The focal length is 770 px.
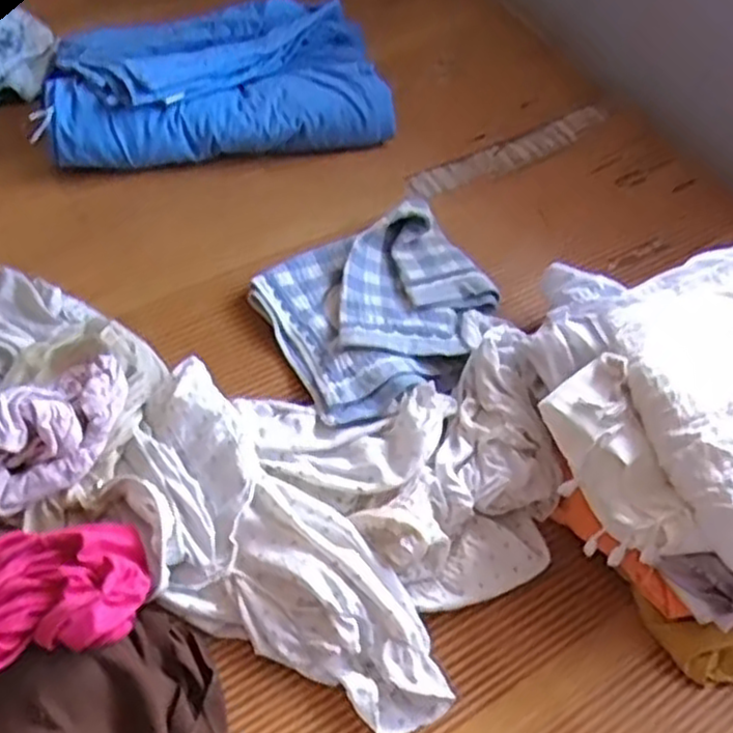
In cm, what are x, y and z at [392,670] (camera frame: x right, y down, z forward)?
(2.1, 25.1, 63.6)

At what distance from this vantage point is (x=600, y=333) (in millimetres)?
770

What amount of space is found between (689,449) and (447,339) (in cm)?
30.3

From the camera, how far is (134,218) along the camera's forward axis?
1.00 m

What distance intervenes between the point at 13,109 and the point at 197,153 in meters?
0.31

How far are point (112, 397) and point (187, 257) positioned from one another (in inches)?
11.49

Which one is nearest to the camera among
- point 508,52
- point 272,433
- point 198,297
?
point 272,433

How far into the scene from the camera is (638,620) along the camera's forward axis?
2.304ft

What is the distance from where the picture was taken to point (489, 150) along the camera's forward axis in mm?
1164

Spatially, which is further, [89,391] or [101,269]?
[101,269]

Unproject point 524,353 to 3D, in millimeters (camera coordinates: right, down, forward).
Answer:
(163, -14, 803)

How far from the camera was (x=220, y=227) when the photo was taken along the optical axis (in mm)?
1002

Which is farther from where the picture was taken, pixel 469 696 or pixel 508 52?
pixel 508 52

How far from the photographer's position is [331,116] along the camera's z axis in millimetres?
1085

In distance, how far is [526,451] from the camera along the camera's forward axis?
76.5 centimetres

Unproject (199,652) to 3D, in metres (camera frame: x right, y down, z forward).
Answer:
(-0.141, 0.242, 0.646)

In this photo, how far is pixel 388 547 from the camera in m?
0.68

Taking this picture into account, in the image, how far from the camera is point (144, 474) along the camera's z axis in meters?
0.70

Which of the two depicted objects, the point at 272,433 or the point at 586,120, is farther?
the point at 586,120

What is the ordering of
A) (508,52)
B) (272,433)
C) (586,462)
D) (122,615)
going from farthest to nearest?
(508,52)
(272,433)
(586,462)
(122,615)

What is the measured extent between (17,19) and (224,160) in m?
0.42

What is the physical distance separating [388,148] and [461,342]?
432mm

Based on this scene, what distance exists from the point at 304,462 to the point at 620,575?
314 mm
